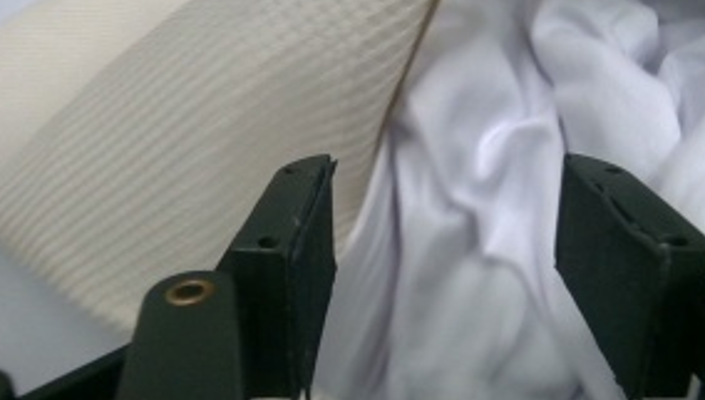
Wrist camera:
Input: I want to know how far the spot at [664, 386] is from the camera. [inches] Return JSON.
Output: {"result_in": 2.8}
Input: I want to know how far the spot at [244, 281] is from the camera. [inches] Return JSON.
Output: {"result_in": 3.0}
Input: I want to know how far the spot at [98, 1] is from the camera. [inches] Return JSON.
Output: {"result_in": 11.8}
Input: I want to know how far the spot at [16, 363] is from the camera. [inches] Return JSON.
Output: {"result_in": 8.1}
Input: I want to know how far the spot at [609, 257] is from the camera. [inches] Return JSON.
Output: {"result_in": 3.1}
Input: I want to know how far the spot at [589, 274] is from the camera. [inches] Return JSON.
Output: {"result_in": 3.4}
